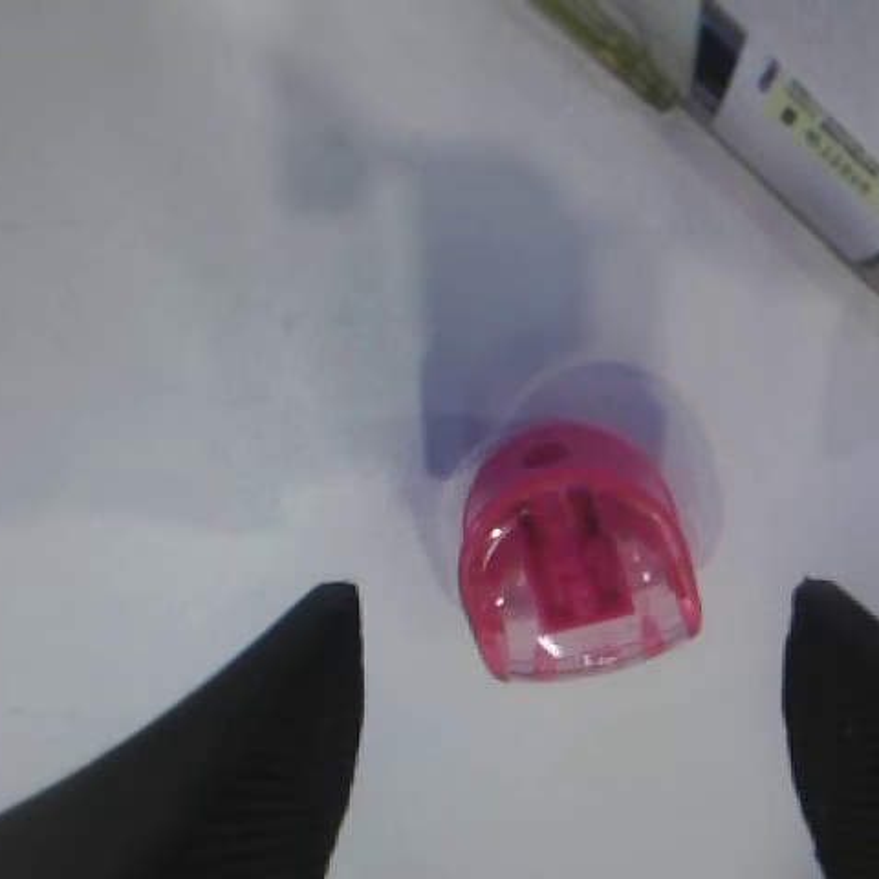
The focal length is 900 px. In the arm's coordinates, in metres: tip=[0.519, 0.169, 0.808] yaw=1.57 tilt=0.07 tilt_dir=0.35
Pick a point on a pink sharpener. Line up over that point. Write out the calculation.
Pink sharpener: at (579, 552)
Spot straight below the gripper: (572, 564)
Gap right in the image ~ 0.001 m
Gap up in the image ~ 0.002 m
Image right, in the arm's axes = (cos(yaw), sin(yaw)) = (cos(1.57), sin(1.57)) = (0.001, 1.000)
Image up, in the arm's axes = (-sin(yaw), cos(yaw)) = (-1.000, 0.001)
Move = gap right * image right + gap up * image up = 0.001 * (0.001, 1.000) + 0.002 * (-1.000, 0.001) = (-0.002, 0.001) m
Goal = tip + move = (0.519, 0.169) + (-0.002, 0.001) = (0.517, 0.170) m
Length of the move = sqrt((-0.002)**2 + 0.001**2) = 0.002 m
Lined up before the move (within 0.02 m)? 0.002 < 0.02, so yes
